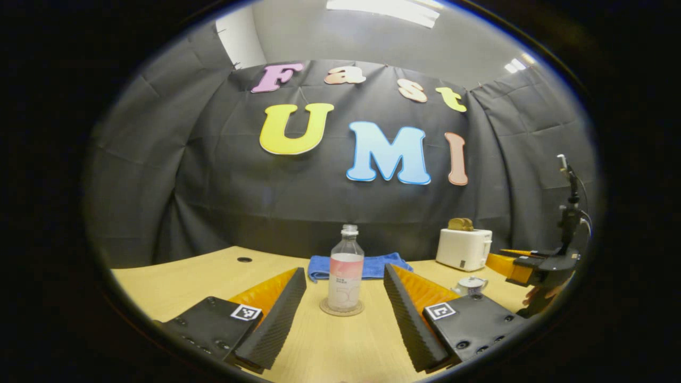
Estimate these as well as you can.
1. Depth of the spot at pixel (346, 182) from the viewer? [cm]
68.0 centimetres.
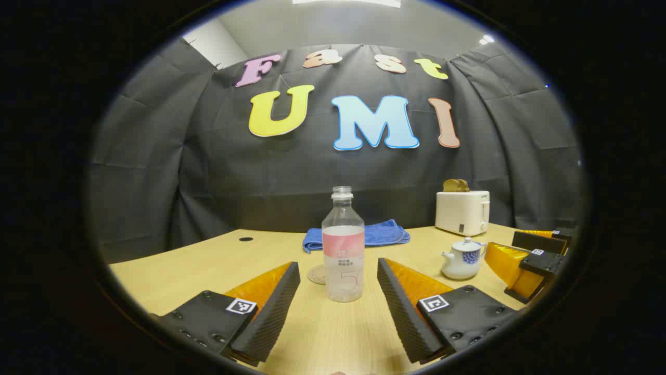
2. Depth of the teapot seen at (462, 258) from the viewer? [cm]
19.1 centimetres.
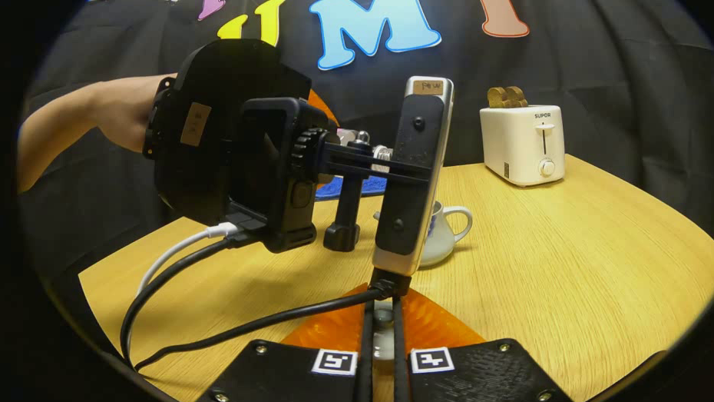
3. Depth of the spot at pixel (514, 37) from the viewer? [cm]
41.1 centimetres.
